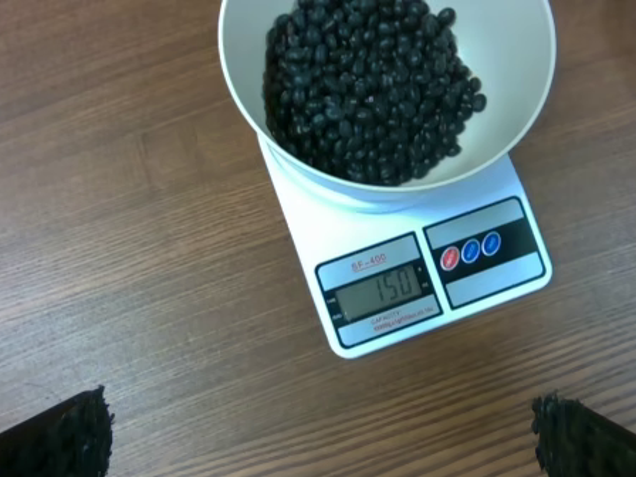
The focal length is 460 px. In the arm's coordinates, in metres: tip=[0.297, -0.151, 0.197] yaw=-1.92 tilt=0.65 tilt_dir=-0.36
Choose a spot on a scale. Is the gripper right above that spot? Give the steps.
Scale: at (416, 263)
Spot straight below the gripper: (331, 371)
Error right in the image ≈ 0.053 m
Error up in the image ≈ 0.068 m
Image right, in the arm's axes = (cos(yaw), sin(yaw)) = (cos(-1.92), sin(-1.92)) = (-0.342, -0.940)
Image up, in the arm's axes = (-sin(yaw), cos(yaw)) = (0.940, -0.342)
Move = error right × image right + error up × image up = 0.053 × (-0.342, -0.940) + 0.068 × (0.940, -0.342) = (0.046, -0.073) m
Goal = tip + move = (0.297, -0.151) + (0.046, -0.073) = (0.343, -0.224) m
Length of the move = √(0.046² + (-0.073)²) = 0.086 m
Lined up (within 0.02 m)? 0.086 ≥ 0.02, so no
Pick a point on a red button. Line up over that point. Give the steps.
Red button: at (452, 254)
Spot straight below the gripper: (331, 371)
Error right in the image ≈ 0.076 m
Error up in the image ≈ 0.074 m
Image right, in the arm's axes = (cos(yaw), sin(yaw)) = (cos(-1.92), sin(-1.92)) = (-0.342, -0.940)
Image up, in the arm's axes = (-sin(yaw), cos(yaw)) = (0.940, -0.342)
Move = error right × image right + error up × image up = 0.076 × (-0.342, -0.940) + 0.074 × (0.940, -0.342) = (0.044, -0.097) m
Goal = tip + move = (0.297, -0.151) + (0.044, -0.097) = (0.341, -0.248) m
Length of the move = √(0.044² + (-0.097)²) = 0.107 m
Lined up before the move (within 0.02 m)? 0.107 ≥ 0.02, so no
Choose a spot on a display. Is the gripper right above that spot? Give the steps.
Display: at (369, 297)
Spot straight below the gripper: (331, 371)
Error right in the image ≈ 0.024 m
Error up in the image ≈ 0.046 m
Image right, in the arm's axes = (cos(yaw), sin(yaw)) = (cos(-1.92), sin(-1.92)) = (-0.342, -0.940)
Image up, in the arm's axes = (-sin(yaw), cos(yaw)) = (0.940, -0.342)
Move = error right × image right + error up × image up = 0.024 × (-0.342, -0.940) + 0.046 × (0.940, -0.342) = (0.035, -0.038) m
Goal = tip + move = (0.297, -0.151) + (0.035, -0.038) = (0.332, -0.189) m
Length of the move = √(0.035² + (-0.038)²) = 0.052 m
Lined up (within 0.02 m)? 0.052 ≥ 0.02, so no
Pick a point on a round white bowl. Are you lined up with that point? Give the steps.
Round white bowl: at (506, 27)
Spot straight below the gripper: (331, 371)
Error right in the image ≈ 0.097 m
Error up in the image ≈ 0.194 m
Image right, in the arm's axes = (cos(yaw), sin(yaw)) = (cos(-1.92), sin(-1.92)) = (-0.342, -0.940)
Image up, in the arm's axes = (-sin(yaw), cos(yaw)) = (0.940, -0.342)
Move = error right × image right + error up × image up = 0.097 × (-0.342, -0.940) + 0.194 × (0.940, -0.342) = (0.149, -0.158) m
Goal = tip + move = (0.297, -0.151) + (0.149, -0.158) = (0.446, -0.309) m
Length of the move = √(0.149² + (-0.158)²) = 0.217 m
Lined up (within 0.02 m)? 0.217 ≥ 0.02, so no
